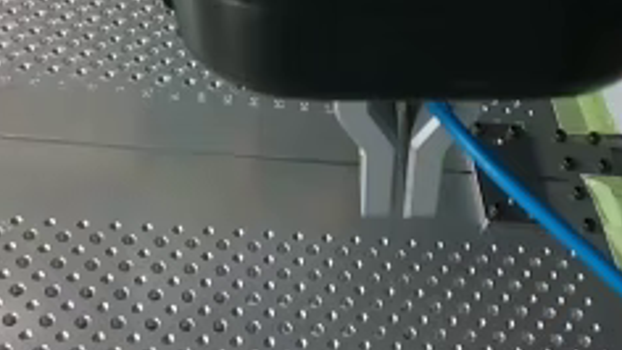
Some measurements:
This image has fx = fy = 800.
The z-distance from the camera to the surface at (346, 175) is 58.7 cm.
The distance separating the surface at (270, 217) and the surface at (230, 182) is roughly 3.9 cm.
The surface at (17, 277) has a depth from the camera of 49.2 cm.
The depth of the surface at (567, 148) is 64.3 cm.
